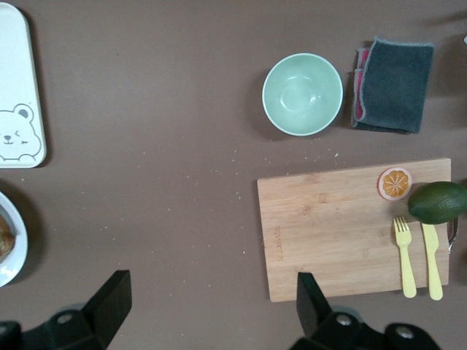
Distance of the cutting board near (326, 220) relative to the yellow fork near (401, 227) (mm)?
129

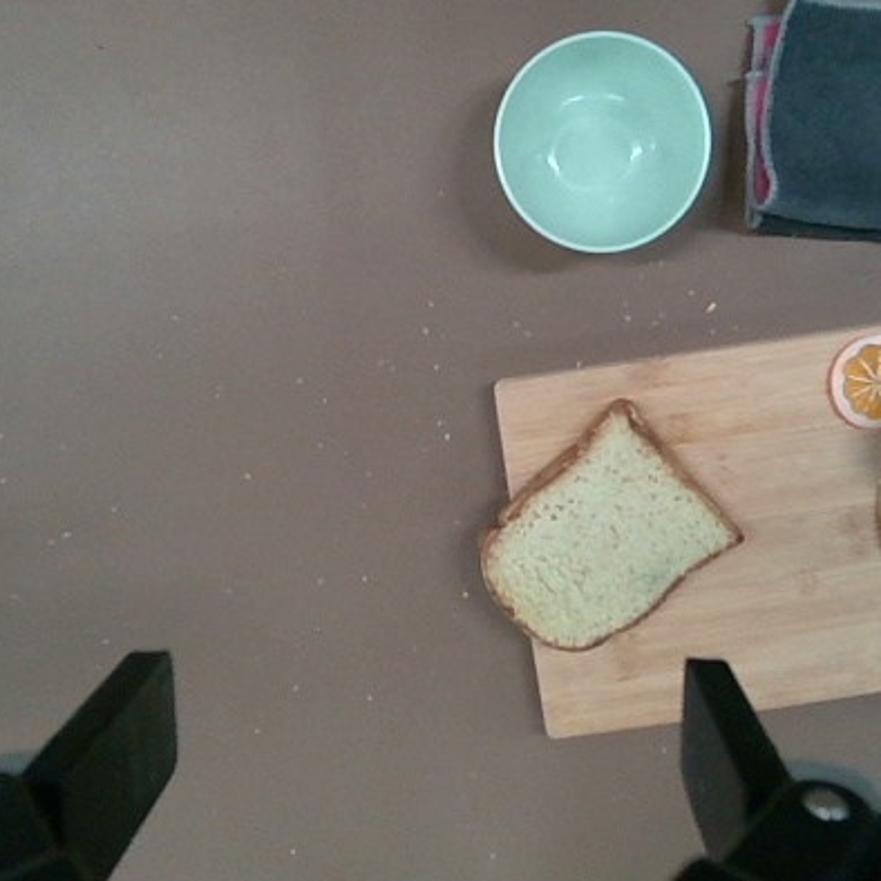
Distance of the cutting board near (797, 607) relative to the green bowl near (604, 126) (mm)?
326

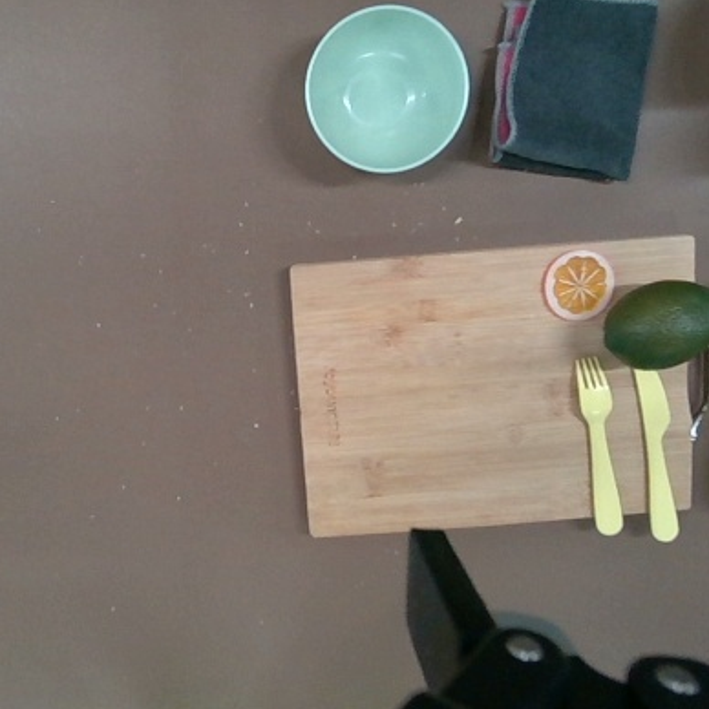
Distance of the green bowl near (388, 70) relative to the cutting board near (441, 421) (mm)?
290

